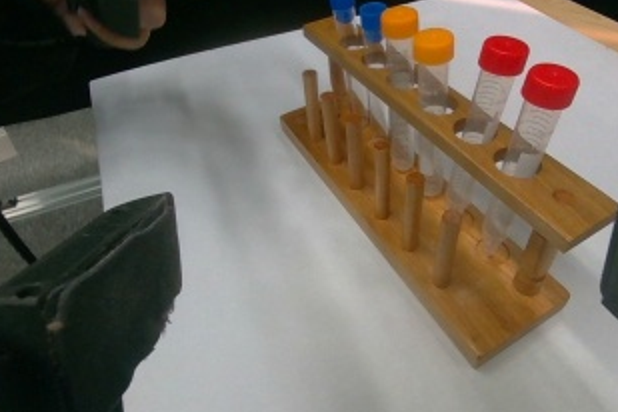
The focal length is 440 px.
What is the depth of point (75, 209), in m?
1.207
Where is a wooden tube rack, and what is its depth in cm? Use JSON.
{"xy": [489, 297], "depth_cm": 23.8}
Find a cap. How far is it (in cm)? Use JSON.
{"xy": [551, 87], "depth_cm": 17.4}
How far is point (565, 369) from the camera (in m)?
0.223
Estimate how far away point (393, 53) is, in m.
0.249
